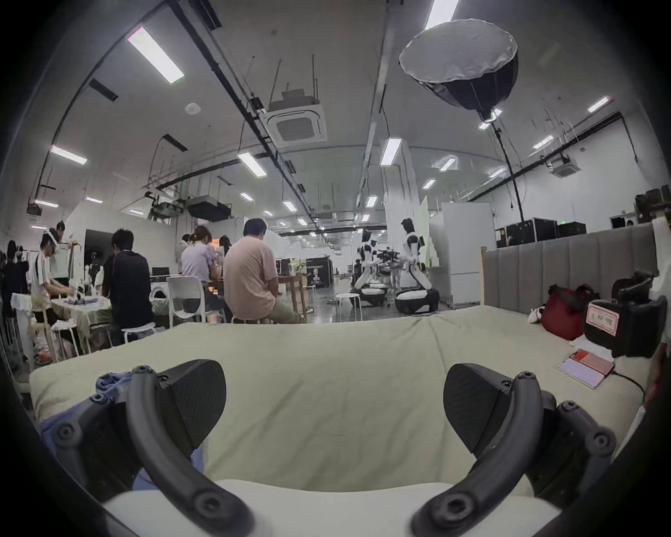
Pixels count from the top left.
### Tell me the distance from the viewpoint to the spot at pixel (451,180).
about 6.49 m

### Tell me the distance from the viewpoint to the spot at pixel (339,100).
about 3.73 m

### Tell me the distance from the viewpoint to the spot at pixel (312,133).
about 2.99 m

